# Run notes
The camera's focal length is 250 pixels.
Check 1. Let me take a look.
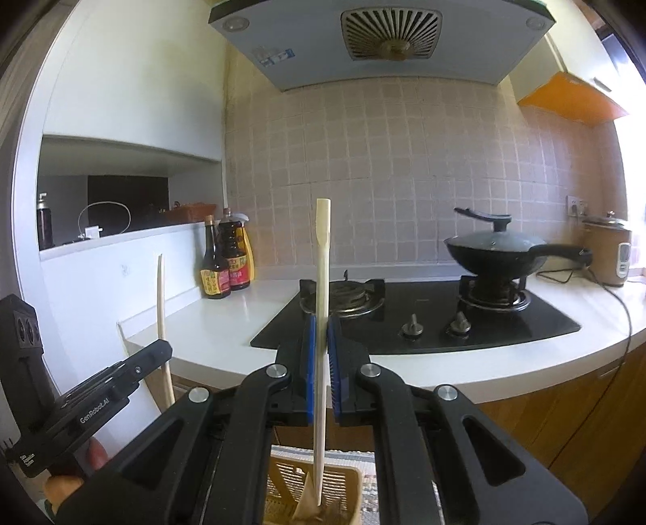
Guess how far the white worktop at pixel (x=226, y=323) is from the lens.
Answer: Close to 57.7 cm.
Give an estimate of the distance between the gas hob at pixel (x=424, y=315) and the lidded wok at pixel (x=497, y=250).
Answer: ~21.9 cm
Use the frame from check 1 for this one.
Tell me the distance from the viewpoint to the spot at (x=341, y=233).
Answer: Roughly 89.4 cm from the viewpoint.
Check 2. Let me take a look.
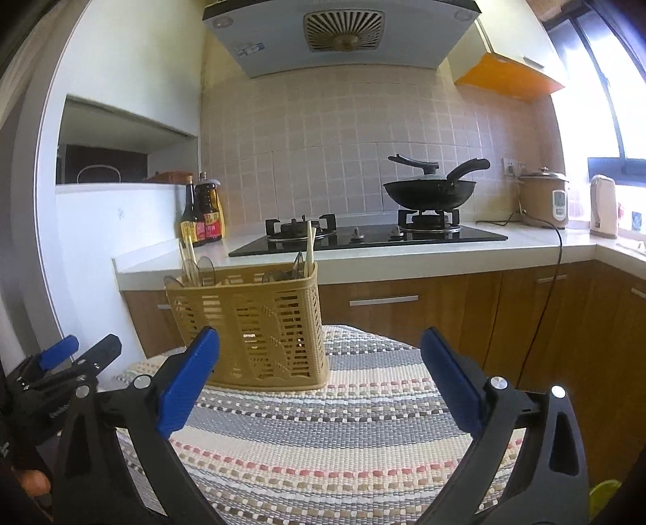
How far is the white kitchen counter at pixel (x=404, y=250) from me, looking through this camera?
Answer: Roughly 48.8 cm from the viewpoint.
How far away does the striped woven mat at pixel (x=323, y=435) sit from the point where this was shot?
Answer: Roughly 20.9 cm from the viewpoint.
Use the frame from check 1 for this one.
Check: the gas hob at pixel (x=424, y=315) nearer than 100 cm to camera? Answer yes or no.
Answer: yes
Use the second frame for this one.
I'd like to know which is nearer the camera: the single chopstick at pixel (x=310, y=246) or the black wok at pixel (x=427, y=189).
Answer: Looks like the single chopstick.
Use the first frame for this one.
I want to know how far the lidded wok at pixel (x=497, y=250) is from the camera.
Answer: Around 43.1 cm.
